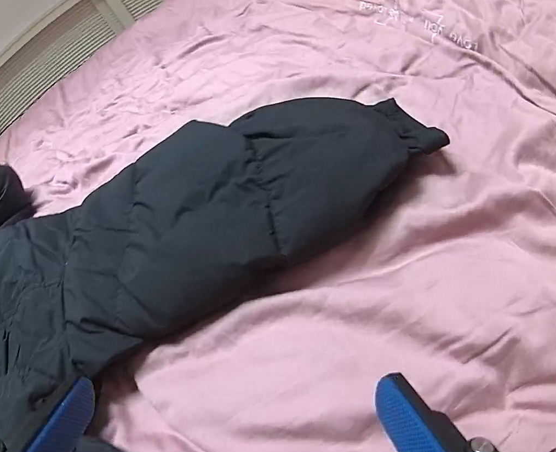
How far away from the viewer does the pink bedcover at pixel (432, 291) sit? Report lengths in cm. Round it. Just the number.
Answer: 19
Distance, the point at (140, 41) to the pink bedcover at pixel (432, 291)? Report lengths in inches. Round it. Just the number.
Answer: 36
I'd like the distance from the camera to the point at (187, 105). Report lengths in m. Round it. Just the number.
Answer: 0.45
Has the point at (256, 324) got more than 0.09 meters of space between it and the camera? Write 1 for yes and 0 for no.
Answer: 1
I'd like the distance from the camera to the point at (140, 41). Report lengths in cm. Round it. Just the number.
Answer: 77
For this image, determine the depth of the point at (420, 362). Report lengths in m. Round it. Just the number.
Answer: 0.17
